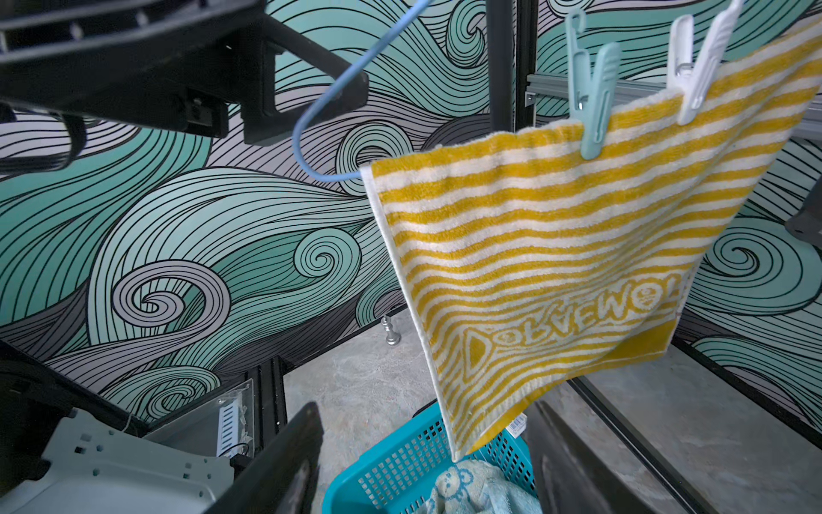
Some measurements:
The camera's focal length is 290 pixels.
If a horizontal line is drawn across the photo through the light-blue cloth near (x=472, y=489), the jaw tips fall above it.
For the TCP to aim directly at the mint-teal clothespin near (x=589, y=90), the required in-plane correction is 9.4 centimetres right and 9.2 centimetres up.
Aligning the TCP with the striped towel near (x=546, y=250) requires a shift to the right.
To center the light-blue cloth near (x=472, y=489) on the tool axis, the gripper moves 7.3 centimetres right and 36.7 centimetres down.
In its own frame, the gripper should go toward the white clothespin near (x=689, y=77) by 16.4 centimetres right and 9.9 centimetres up.
